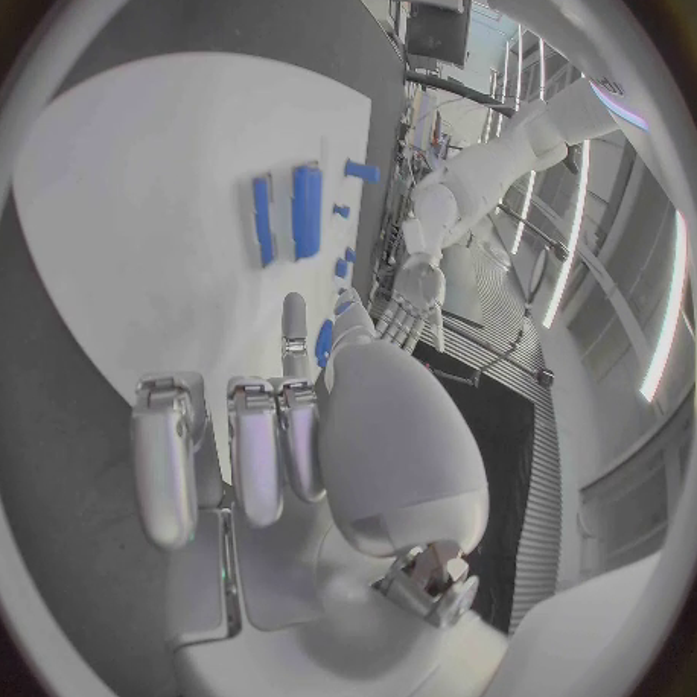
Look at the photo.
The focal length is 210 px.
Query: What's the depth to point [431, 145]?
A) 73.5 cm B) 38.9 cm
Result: A
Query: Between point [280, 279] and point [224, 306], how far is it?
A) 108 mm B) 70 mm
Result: B
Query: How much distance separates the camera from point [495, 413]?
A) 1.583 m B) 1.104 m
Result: B
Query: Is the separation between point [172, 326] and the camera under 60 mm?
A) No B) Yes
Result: A
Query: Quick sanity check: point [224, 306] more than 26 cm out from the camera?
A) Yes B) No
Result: B
